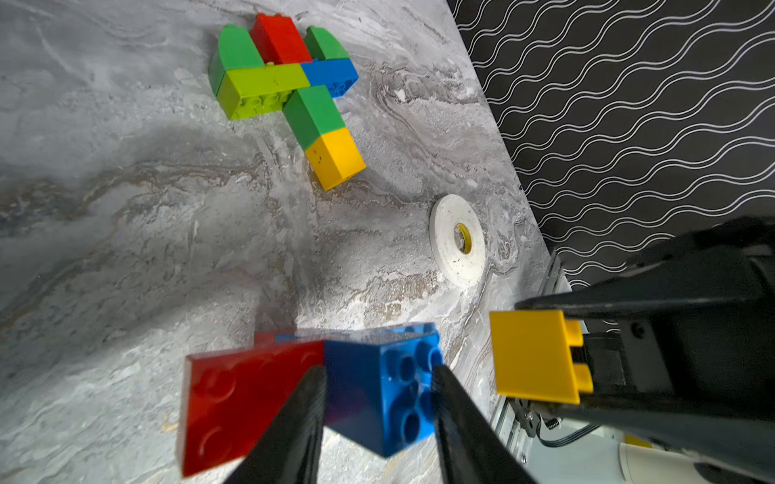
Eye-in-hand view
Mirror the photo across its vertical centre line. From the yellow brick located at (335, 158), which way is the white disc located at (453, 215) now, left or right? left
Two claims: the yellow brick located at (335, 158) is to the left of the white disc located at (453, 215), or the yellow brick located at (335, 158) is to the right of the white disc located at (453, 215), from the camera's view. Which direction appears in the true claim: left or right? left
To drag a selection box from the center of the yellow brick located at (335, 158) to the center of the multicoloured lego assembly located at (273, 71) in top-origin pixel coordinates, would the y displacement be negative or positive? negative
